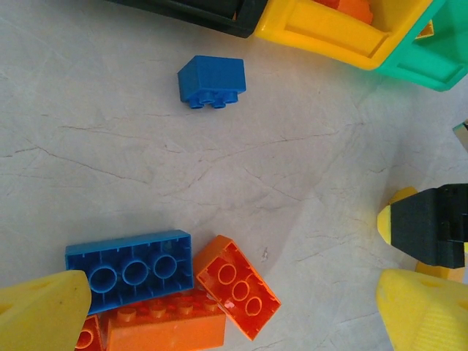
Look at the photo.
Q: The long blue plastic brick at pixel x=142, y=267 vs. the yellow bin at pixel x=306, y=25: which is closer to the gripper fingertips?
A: the long blue plastic brick
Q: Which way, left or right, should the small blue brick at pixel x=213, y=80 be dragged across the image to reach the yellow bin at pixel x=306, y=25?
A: right
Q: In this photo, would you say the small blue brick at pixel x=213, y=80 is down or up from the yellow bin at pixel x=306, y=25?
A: down
